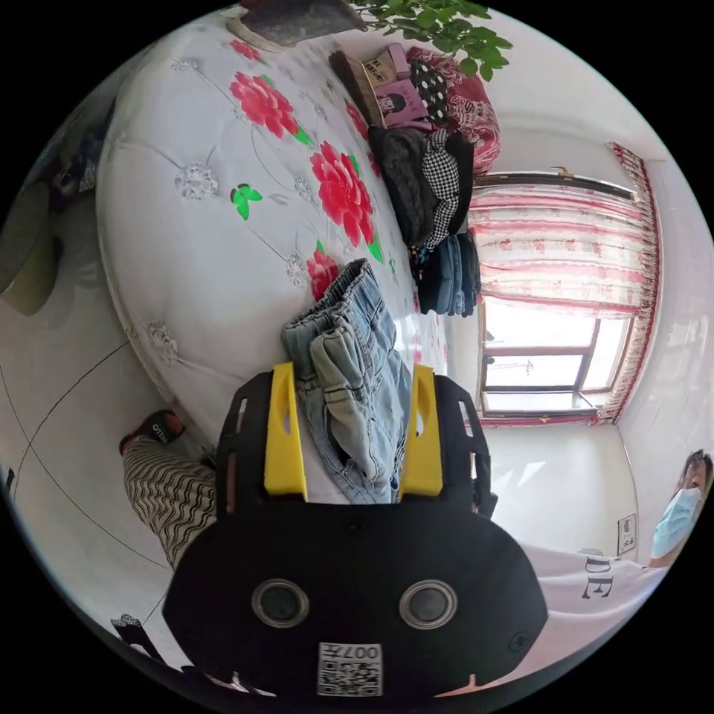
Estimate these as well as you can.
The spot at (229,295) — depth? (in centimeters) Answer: Approximately 13.7cm
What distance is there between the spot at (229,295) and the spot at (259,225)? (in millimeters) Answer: Approximately 76mm
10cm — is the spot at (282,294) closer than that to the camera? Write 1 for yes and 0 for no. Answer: 0
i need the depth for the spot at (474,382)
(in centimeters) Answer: Approximately 254.5cm
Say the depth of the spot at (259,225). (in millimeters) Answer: Approximately 154mm
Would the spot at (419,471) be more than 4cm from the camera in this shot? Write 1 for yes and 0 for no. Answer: 1
